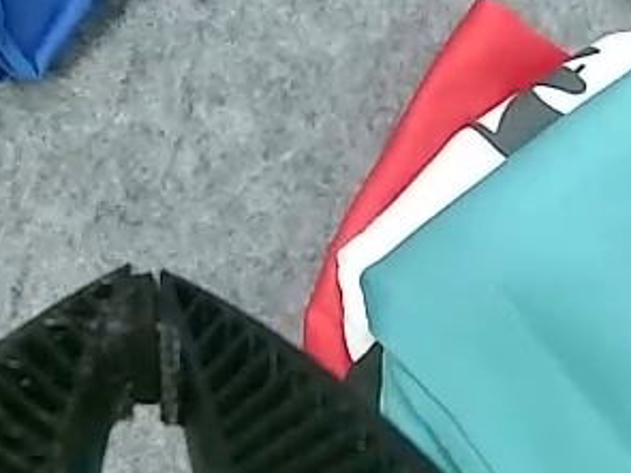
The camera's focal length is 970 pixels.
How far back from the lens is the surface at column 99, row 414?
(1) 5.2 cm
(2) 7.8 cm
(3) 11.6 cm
(3)
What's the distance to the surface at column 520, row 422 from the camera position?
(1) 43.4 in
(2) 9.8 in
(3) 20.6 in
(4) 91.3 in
(2)
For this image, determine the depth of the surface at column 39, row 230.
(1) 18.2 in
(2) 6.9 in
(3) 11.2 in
(3)
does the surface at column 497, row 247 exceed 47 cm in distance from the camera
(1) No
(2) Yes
(1)
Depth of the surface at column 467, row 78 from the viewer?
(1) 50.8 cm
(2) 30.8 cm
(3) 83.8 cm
(2)
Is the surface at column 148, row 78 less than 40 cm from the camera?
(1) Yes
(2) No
(1)
